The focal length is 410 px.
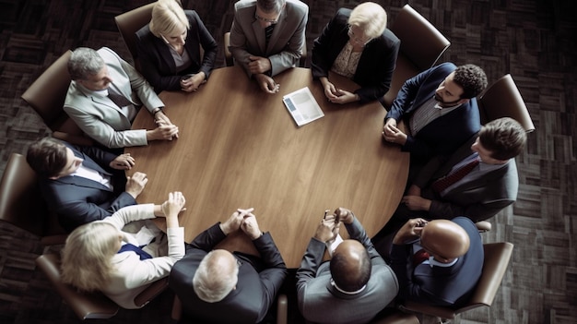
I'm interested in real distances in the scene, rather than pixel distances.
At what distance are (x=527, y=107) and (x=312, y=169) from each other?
257 cm

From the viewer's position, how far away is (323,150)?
280 cm

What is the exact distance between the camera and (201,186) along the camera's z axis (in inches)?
106

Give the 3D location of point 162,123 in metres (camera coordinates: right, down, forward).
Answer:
(-0.87, -0.27, 2.80)

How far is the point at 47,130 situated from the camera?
3889 millimetres

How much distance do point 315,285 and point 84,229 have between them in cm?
135

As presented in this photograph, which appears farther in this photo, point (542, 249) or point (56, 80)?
point (542, 249)

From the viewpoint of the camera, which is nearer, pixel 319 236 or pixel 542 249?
pixel 319 236

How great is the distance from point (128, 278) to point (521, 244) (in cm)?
323

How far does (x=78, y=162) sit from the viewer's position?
2.57 metres

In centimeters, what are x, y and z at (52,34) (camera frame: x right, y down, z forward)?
(-248, -133, 425)

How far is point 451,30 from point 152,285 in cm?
379

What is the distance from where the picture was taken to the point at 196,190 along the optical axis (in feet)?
8.84

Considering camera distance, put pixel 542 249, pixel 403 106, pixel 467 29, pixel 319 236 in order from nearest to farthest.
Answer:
pixel 319 236 → pixel 403 106 → pixel 542 249 → pixel 467 29

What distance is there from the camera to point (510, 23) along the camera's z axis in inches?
169

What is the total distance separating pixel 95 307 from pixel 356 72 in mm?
2336

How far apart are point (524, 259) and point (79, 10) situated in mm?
5026

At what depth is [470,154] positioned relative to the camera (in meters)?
2.72

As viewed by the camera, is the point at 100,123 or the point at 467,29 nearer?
the point at 100,123

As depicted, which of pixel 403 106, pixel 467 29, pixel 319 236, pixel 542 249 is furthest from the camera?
pixel 467 29

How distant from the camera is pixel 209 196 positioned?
2.69 metres

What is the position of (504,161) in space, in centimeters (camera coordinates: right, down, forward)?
(133, -1, 249)

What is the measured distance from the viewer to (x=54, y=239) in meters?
2.75
